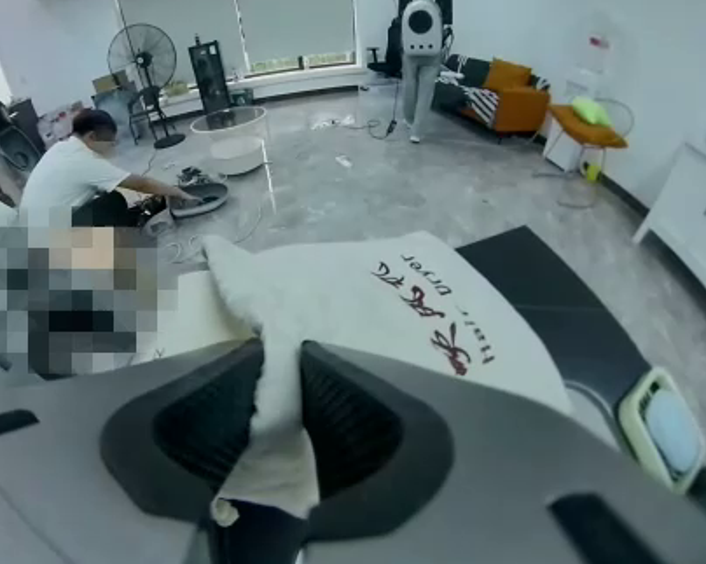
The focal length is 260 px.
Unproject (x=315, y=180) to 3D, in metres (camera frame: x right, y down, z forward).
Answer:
(-0.246, -0.707, 1.752)

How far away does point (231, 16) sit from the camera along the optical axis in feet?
7.00

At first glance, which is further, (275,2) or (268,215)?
(275,2)

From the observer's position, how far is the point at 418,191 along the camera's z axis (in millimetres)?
1707

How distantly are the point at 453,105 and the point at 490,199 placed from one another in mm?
1478

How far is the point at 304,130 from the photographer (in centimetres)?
234.4

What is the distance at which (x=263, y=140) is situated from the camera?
1736 mm

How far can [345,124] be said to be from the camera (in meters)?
2.43

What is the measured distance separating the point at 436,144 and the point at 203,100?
2.83 meters

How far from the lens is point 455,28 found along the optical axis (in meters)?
2.46

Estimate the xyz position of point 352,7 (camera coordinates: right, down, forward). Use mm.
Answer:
(257, -3826, 2568)

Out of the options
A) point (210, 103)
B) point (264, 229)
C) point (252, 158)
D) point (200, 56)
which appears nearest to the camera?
point (264, 229)

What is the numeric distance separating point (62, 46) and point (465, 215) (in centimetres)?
536.4

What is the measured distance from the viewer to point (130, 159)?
6.778 ft

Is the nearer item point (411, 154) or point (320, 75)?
point (411, 154)

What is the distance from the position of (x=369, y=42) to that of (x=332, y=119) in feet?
6.26

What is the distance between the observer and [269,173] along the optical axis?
181.7cm

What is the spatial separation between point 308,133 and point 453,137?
142.2cm

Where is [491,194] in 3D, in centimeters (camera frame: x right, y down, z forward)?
(97.0, -54.4, 172.1)

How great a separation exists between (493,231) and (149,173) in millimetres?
2828

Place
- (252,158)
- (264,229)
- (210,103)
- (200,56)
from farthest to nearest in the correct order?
(210,103) → (200,56) → (252,158) → (264,229)

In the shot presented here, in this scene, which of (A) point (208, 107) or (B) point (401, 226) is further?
(A) point (208, 107)

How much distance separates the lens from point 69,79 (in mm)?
1620
